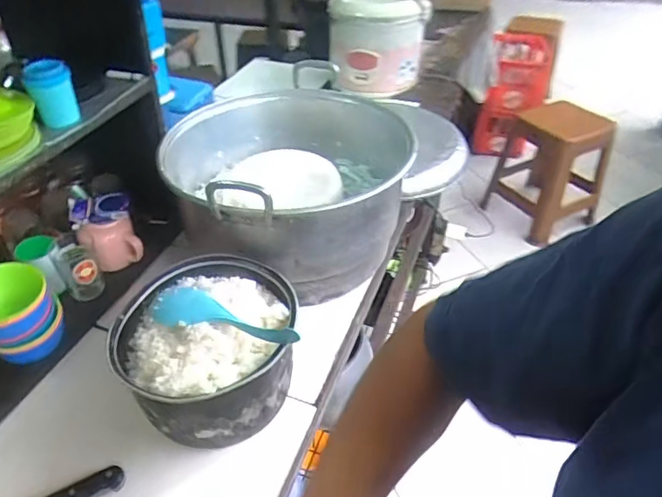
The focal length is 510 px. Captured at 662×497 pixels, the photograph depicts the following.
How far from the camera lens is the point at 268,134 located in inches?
41.40

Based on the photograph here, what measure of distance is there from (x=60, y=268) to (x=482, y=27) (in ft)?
7.178

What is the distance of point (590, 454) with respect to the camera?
0.765 ft

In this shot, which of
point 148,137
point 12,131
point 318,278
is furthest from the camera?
point 148,137

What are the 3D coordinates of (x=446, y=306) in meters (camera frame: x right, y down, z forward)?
(0.085, 0.043, 0.386)

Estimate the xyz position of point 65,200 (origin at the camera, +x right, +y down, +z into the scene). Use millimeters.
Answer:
(-480, -88, 882)

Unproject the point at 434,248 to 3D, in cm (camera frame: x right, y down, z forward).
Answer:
(39.7, 0.1, 202.2)

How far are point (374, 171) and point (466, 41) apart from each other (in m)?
1.359

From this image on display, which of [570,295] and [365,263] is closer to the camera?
[570,295]

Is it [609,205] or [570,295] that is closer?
[570,295]

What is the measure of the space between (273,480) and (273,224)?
0.334 meters

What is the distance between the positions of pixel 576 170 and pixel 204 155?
1838mm

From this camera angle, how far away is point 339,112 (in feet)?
3.290

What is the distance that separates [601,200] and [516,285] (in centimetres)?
240.6

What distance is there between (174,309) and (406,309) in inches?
60.09

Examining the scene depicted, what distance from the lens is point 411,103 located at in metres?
1.472

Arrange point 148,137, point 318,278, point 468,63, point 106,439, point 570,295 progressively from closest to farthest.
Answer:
point 570,295
point 106,439
point 318,278
point 148,137
point 468,63

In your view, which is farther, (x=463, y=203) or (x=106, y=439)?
(x=463, y=203)

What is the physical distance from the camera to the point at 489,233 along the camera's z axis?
6.865 ft

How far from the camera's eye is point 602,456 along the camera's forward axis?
0.740ft

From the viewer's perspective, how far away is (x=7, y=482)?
61.8cm

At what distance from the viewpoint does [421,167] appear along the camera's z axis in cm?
111.7

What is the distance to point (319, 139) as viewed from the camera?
1060mm
